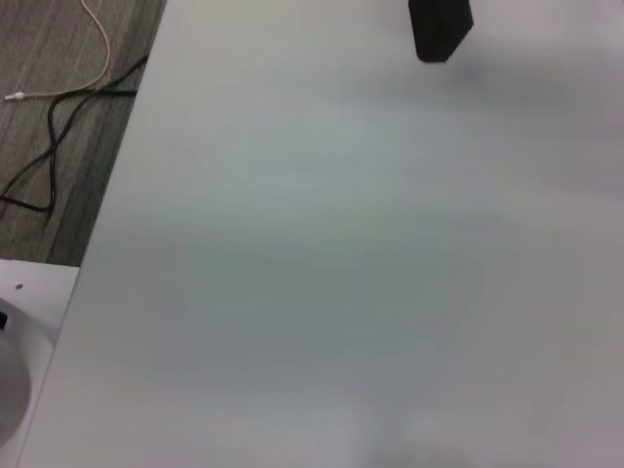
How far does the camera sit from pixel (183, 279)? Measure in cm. About 23.7cm.
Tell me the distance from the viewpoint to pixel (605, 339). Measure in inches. About 8.5in.
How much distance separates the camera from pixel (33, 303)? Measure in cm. About 76.4cm.
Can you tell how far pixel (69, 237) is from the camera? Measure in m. About 0.989m.
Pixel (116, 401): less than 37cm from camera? Yep.
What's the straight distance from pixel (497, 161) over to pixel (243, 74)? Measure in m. About 0.123m.
